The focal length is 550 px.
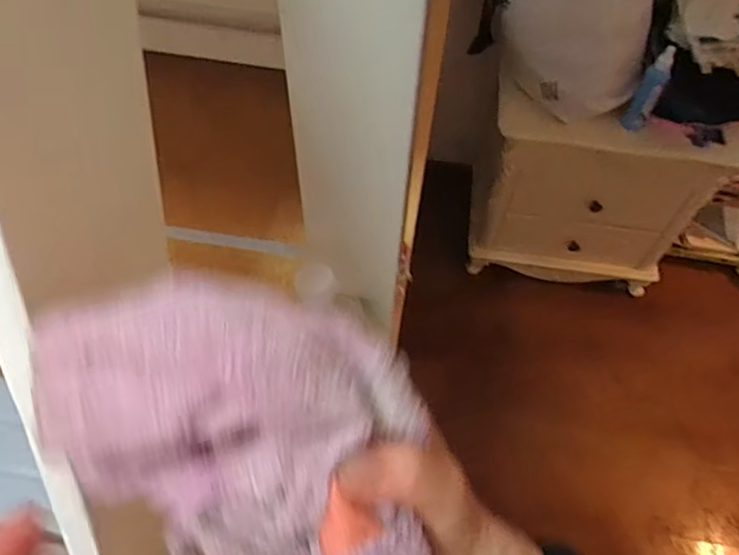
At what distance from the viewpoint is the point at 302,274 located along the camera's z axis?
1.421 feet

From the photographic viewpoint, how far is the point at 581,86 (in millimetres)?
1124

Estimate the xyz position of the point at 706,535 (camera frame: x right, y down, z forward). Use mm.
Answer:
(739, 566, 1199)

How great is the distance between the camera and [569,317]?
1.473m

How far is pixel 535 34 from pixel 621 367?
3.043 feet

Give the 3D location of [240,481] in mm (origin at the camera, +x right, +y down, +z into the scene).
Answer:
(-48, 76, 212)

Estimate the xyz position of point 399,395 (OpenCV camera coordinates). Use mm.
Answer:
(12, 45, 212)

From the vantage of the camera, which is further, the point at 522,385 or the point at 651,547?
the point at 522,385

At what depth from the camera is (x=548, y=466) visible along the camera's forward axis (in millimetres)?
1437

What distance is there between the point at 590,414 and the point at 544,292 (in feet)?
1.076

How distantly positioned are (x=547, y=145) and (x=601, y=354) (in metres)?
0.581

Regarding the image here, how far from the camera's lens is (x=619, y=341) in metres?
1.523

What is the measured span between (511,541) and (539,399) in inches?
50.15

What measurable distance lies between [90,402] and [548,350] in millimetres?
1385

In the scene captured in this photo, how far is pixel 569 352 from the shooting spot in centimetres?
143.6

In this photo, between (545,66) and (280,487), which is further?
(545,66)

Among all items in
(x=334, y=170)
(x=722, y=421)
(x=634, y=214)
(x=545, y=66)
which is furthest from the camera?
(x=722, y=421)

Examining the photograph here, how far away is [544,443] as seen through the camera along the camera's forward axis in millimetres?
1445

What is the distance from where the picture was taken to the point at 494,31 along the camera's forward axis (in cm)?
115.0

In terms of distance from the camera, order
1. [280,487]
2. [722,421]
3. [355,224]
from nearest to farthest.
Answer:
[280,487] < [355,224] < [722,421]

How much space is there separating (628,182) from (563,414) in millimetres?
609

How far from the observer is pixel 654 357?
1.488m
